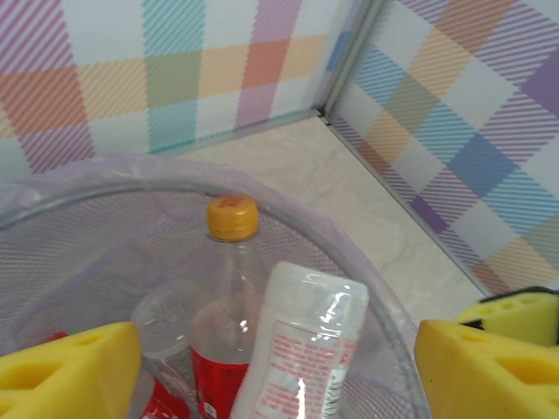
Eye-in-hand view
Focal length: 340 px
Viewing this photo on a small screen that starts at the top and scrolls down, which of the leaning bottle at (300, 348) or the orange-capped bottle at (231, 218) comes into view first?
the orange-capped bottle
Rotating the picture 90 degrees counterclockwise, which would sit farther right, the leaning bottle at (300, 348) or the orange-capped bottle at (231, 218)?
the leaning bottle
